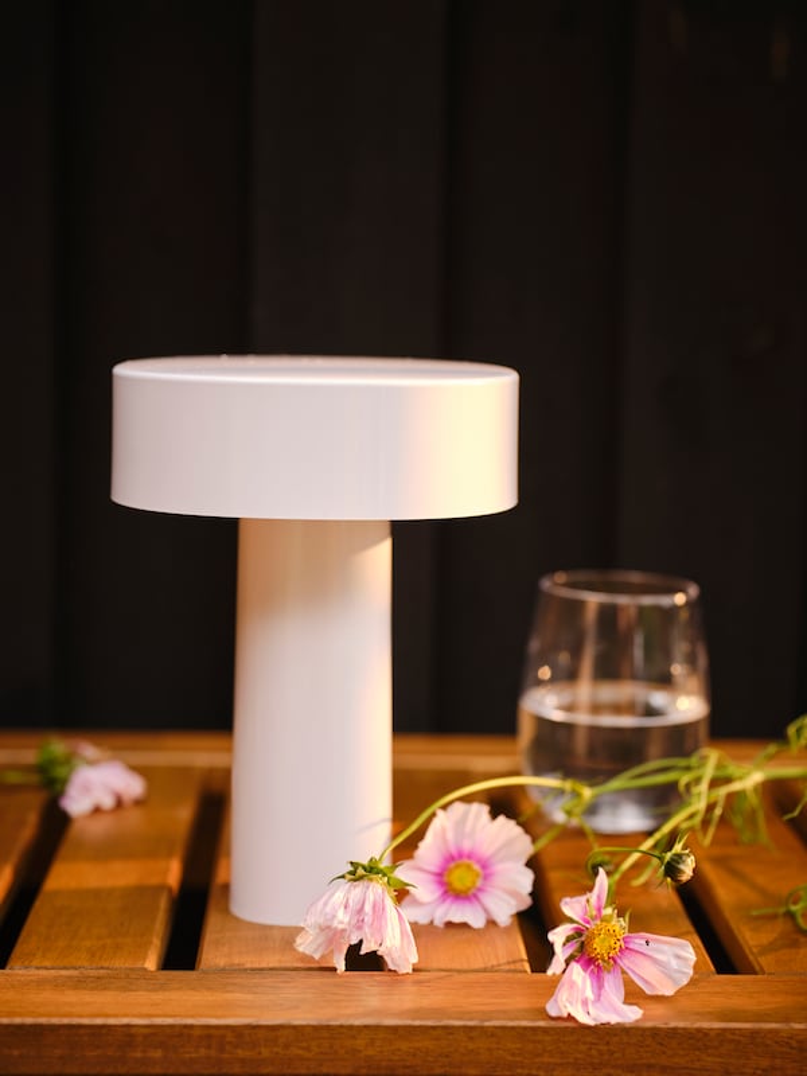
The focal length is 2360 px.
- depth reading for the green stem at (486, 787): 112.4 centimetres
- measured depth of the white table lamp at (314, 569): 107.7 centimetres
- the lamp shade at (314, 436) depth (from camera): 101.4 centimetres
